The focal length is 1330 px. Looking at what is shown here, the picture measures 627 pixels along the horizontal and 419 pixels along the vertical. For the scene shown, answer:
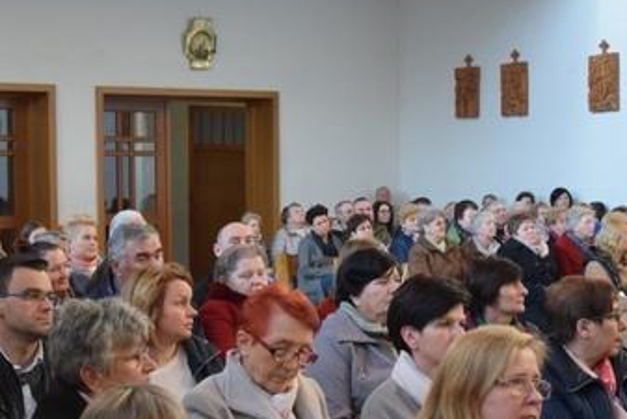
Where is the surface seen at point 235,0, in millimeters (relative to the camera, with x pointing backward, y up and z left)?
(-14440, 2239, 847)

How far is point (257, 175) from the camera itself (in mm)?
15042

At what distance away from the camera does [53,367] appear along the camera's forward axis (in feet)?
10.4

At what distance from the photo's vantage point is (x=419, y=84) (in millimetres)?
15551

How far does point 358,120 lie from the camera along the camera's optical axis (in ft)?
50.8

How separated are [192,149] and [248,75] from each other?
1060 millimetres

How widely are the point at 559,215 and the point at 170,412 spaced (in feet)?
26.9

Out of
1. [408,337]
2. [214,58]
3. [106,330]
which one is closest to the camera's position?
[106,330]

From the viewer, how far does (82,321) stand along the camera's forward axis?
125 inches

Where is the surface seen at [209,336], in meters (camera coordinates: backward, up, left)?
(-5.31, -0.51, 0.42)

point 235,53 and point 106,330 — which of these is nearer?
point 106,330

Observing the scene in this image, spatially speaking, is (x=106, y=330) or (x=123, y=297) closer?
(x=106, y=330)

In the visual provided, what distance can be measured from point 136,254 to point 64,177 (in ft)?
25.3

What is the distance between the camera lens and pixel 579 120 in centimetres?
1377

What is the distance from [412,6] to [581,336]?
38.9 ft

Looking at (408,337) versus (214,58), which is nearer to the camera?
(408,337)

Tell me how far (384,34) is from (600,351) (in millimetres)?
11812

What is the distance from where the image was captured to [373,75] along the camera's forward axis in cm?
1556

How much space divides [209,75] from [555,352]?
10.6 metres

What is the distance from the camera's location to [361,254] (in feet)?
15.5

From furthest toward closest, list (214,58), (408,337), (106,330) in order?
(214,58)
(408,337)
(106,330)

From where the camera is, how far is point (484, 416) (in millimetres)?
2734

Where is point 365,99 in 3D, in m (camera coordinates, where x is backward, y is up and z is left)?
(-15.53, 1.27, -0.60)
